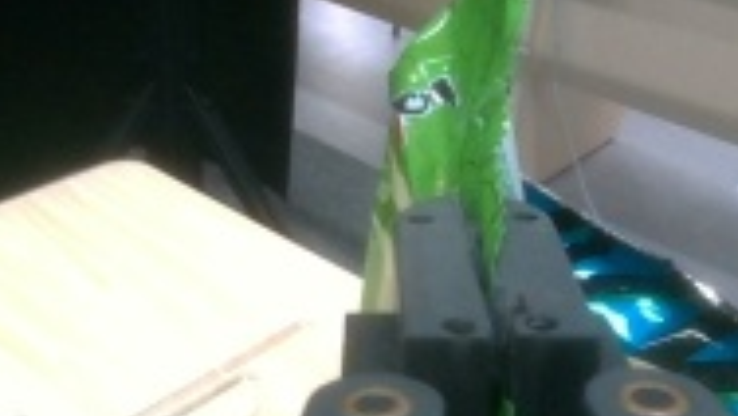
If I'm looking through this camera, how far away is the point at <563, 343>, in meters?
Somewhere near 0.077m.
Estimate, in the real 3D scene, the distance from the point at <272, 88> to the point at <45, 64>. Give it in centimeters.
Approximately 36.6cm.
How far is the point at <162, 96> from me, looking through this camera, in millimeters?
Close to 1521mm.
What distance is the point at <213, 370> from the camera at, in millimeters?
Roughly 449mm from the viewpoint.
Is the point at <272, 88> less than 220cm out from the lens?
yes
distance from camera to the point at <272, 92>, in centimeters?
It's about 142.5cm away.
